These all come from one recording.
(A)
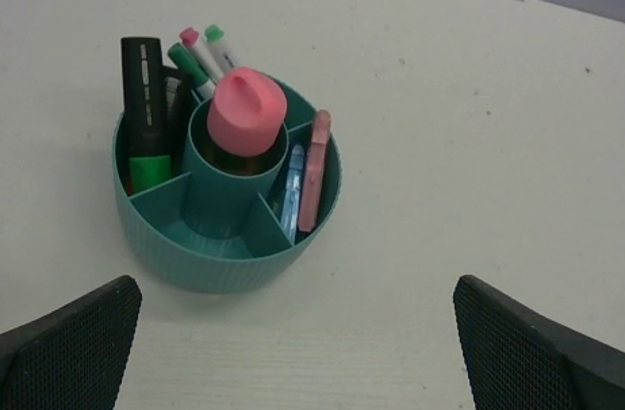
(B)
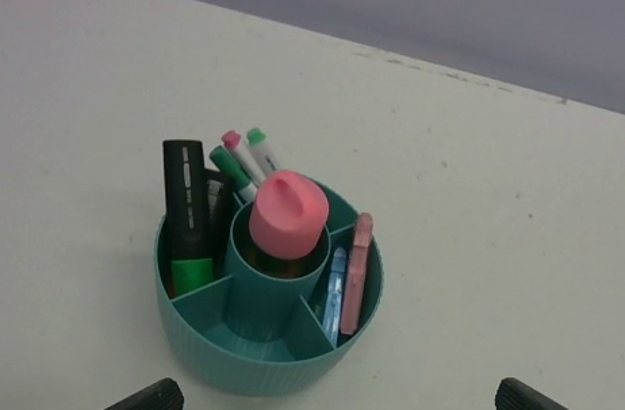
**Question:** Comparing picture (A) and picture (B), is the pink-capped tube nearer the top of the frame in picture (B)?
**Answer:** no

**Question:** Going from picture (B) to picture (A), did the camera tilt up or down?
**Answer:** down

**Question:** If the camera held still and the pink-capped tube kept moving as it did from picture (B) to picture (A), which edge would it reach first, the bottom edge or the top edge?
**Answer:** the top edge

